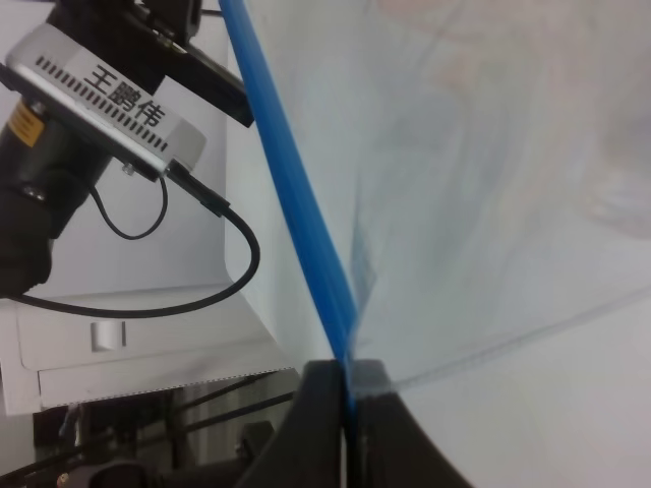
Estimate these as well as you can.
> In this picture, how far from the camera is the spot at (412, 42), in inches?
approximately 15.7 inches
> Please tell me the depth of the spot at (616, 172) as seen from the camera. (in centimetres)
approximately 27.1 centimetres
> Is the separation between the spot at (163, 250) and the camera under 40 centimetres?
no
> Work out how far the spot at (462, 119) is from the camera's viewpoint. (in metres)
approximately 0.360 metres
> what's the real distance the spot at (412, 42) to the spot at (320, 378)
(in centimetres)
approximately 33.5 centimetres
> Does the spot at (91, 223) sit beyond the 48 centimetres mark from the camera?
yes
